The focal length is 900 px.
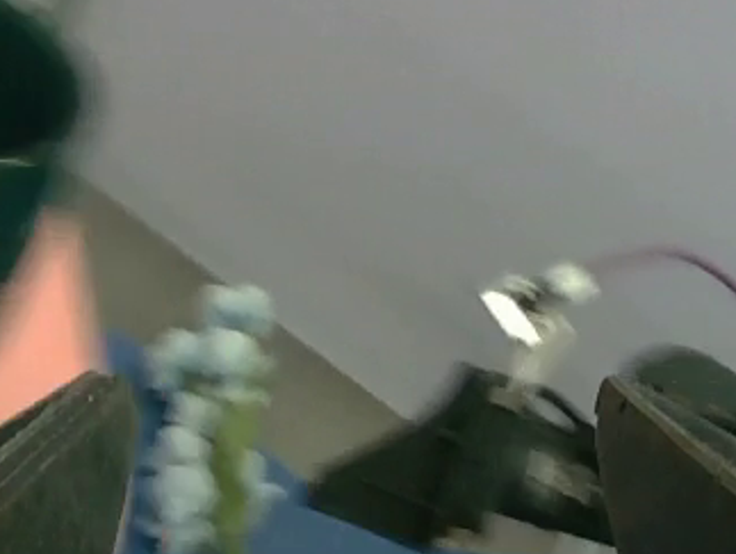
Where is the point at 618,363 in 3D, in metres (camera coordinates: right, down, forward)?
(0.235, 0.081, 0.833)

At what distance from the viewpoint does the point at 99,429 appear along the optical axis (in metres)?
0.13

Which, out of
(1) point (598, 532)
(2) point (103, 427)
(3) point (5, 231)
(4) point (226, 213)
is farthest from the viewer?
(4) point (226, 213)

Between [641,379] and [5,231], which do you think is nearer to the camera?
[5,231]

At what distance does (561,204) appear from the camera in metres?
0.79

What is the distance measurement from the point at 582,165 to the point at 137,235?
1.455 ft

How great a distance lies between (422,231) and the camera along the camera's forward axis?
0.86 metres

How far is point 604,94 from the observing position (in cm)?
73.8

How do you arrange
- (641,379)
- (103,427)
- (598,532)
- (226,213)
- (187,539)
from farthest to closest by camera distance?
(226,213)
(187,539)
(598,532)
(641,379)
(103,427)

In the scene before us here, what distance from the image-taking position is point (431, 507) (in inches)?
18.98

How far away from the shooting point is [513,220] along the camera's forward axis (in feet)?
2.67

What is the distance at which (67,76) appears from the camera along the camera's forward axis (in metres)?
0.24

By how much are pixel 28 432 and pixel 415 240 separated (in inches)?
29.84

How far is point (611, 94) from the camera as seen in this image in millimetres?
736

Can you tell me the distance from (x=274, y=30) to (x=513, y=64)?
22.8 centimetres

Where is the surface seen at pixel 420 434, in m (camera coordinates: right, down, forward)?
(0.029, 0.085, 0.487)

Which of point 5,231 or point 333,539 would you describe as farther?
point 333,539

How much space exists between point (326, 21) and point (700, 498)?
29.78 inches

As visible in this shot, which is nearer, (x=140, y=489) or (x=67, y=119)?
(x=67, y=119)

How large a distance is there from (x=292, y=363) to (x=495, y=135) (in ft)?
0.96

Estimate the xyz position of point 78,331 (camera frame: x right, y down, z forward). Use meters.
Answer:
(-0.093, 0.017, 0.288)

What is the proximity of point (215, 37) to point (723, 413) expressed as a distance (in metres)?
0.61

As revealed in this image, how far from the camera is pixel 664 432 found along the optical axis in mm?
112
